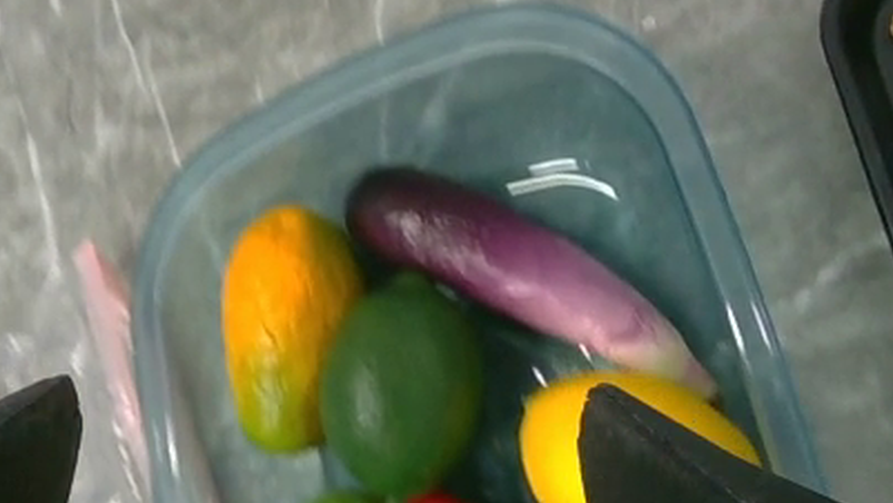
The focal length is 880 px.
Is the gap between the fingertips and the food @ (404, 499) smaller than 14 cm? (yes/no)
no
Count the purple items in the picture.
Just one.
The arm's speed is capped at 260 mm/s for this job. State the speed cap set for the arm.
The arm's speed is capped at 260 mm/s.
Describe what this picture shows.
A clear plastic container holding colorful fruit and vegetable items, including a purple eggplant, sits on a gray marbled surface, with dark gripper fingers at the lower edges.
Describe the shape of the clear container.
It looks like a rectangle with rounded corners.
